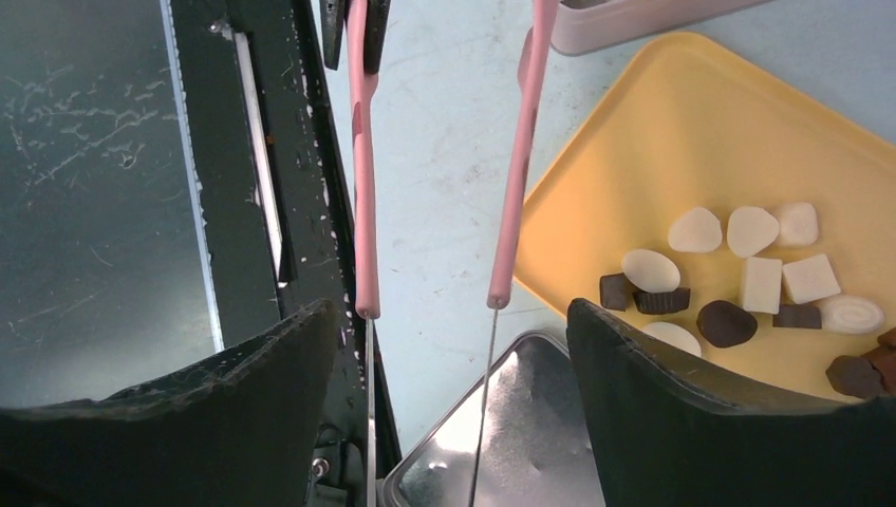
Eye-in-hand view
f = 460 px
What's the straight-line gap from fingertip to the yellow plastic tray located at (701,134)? 10.9 inches away.
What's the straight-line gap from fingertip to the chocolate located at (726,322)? 9.4 inches away.
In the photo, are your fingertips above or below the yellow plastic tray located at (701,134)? The fingertips appear below the yellow plastic tray located at (701,134) in the photo.
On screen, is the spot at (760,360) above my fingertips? No.
